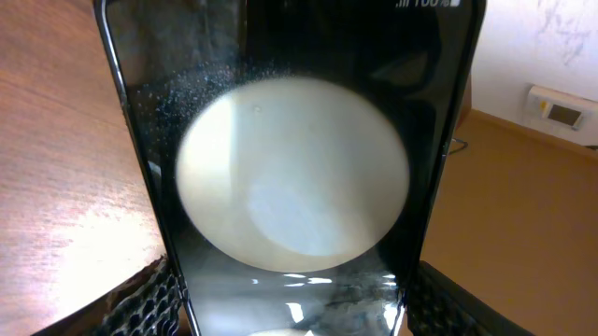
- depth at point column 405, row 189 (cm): 7
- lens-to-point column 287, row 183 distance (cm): 7
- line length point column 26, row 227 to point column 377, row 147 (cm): 28
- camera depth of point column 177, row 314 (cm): 9
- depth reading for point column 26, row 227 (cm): 23
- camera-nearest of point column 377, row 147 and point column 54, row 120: point column 377, row 147
